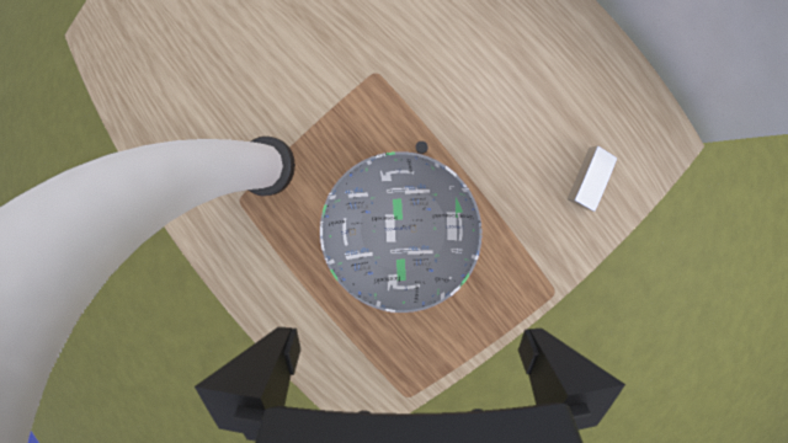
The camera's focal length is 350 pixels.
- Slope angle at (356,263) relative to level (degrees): 44
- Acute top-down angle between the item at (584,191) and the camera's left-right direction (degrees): 65
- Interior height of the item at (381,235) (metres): 0.052
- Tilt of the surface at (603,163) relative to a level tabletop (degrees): 0
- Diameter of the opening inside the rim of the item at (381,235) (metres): 0.201
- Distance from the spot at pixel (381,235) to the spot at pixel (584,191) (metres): 0.292
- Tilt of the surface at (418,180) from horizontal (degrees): 40
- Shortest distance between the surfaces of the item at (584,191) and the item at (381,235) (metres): 0.141
